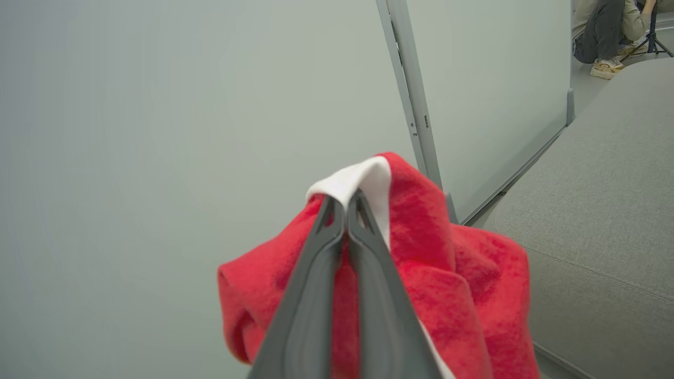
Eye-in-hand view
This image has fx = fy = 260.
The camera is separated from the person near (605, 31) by 155.2 centimeters.
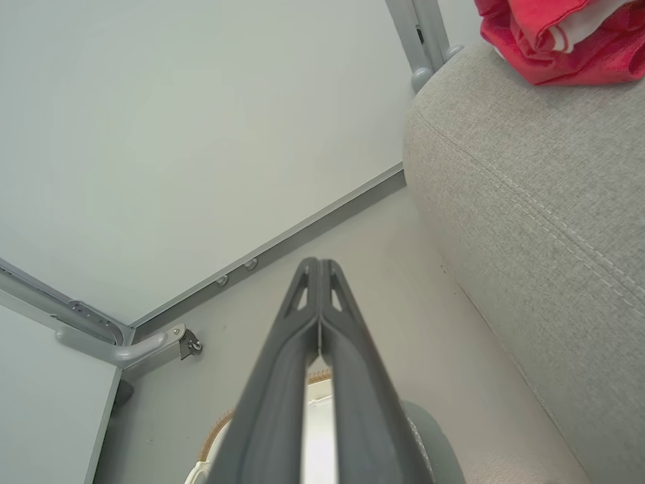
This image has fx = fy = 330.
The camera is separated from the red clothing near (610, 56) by 20.1 centimeters.
